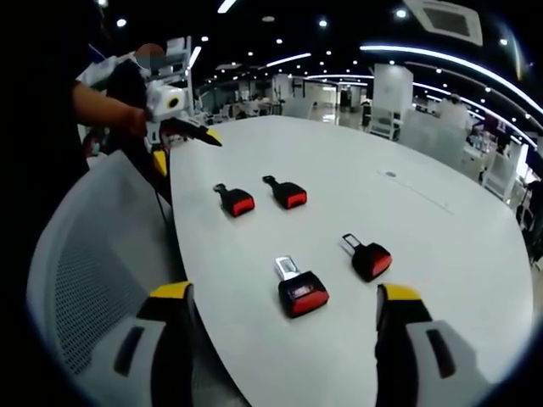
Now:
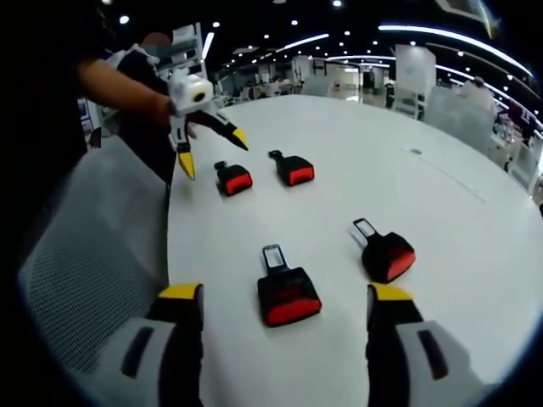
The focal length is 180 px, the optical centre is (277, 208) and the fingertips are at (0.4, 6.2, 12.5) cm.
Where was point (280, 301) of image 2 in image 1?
[299, 297]
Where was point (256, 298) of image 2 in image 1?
[277, 297]
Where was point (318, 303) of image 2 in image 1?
[327, 295]
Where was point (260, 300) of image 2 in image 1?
[281, 298]
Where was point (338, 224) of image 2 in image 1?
[330, 238]
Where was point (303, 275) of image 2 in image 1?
[313, 276]
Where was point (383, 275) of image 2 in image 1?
[369, 275]
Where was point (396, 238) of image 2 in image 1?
[376, 247]
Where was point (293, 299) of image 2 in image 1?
[309, 293]
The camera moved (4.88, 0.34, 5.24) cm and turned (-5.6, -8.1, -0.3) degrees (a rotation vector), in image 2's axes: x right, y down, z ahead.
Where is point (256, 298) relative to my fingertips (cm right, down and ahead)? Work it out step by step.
Match in image 1: (277, 297)
Lens distortion: small
Without the rotation = (277, 297) rotated by (5.6, 8.1, 0.3) degrees = (302, 277)
Shift in x = 302 − 256 = 46 px
Pixels from centre = 302 − 277 = 25 px
Depth = (focal length × move right − pixels from centre × move ahead) ÷ shift = (180 × 4.88 − 25 × 5.24) ÷ 46 = (878.4 − 131) ÷ 46 = 747.4 ÷ 46 = 16.2 cm
Right of the camera ≈ -2.1 cm
Down from the camera ≈ 8.9 cm
Offset = (right, down, depth) − fingertips = (-2.1, 8.9, 16.2) − (0.4, 6.2, 12.5) = (-2.5, 2.7, 3.7) cm
Between the fingers? no
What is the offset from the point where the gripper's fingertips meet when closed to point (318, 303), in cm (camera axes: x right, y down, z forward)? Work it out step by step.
Match in image 1: (327, 295)
Lens distortion: significant, but it mostly cancels in the depth
Without the rotation = (327, 295) rotated by (5.6, 8.1, 0.3) degrees = (353, 278)
Shift in x = 353 − 318 = 35 px
Pixels from centre = 353 − 277 = 76 px
Depth = (focal length × move right − pixels from centre × move ahead) ÷ shift = (180 × 4.88 − 76 × 5.24) ÷ 35 = (878.4 − 398.24) ÷ 35 = 480.16 ÷ 35 = 13.7 cm
Right of the camera ≈ 3.5 cm
Down from the camera ≈ 8.2 cm
Offset = (right, down, depth) − fingertips = (3.5, 8.2, 13.7) − (0.4, 6.2, 12.5) = (3.1, 2.0, 1.2) cm
Between the fingers? no
